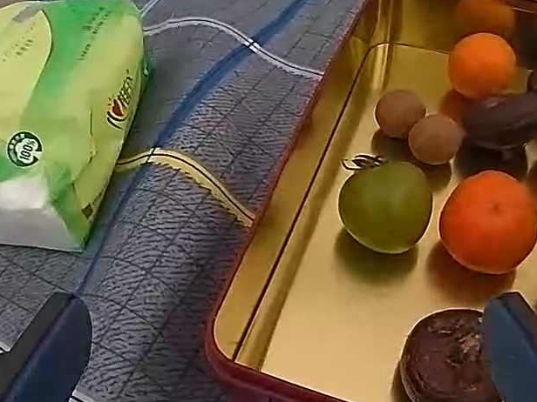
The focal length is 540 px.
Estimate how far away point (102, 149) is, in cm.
23.4
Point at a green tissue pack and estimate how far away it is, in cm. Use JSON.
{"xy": [10, 155], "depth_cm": 21.2}
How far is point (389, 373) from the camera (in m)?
0.185
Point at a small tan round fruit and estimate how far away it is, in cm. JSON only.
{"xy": [437, 136], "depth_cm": 24.2}
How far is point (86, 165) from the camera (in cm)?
22.4
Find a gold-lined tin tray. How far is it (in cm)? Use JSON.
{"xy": [316, 316], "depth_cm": 20.2}
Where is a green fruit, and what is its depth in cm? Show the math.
Pixel: (384, 203)
Edges: (339, 203), (432, 210)
Span in pixels = sqrt((432 - 339)^2 + (210 - 203)^2) = 93 px
Physical span: about 3.7 cm
Depth = focal length * physical span / span in pixels = 540 * 3.7 / 93 = 21.5 cm
